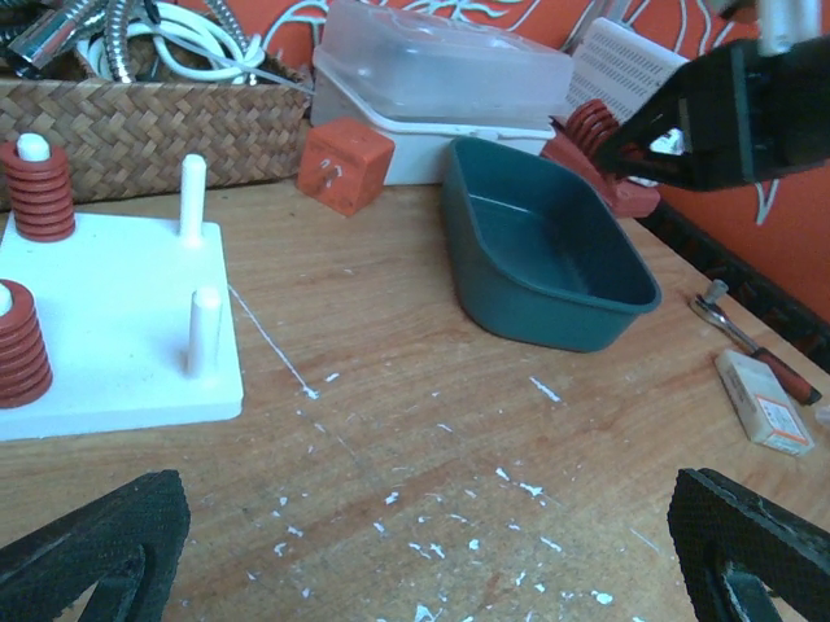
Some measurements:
Operator: How should the TCP move, along its own three axes, to reach the wicker basket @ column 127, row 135, in cm?
Robot: Left by 20.0 cm, up by 3.7 cm and forward by 27.7 cm.
Operator: if the hand moves 4.5 cm straight ahead, does it still fall short of the large red spring @ column 23, row 359
Return a boolean.
Robot: True
Operator: How much does the wrist need to advance for the fingertips to be even with the teal bin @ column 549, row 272, in cm?
Robot: 39.6 cm.
Operator: Give me the side offset to the large red spring @ column 23, row 359, measured from the fingertips. I need it in cm.
Robot: Left by 16.9 cm.
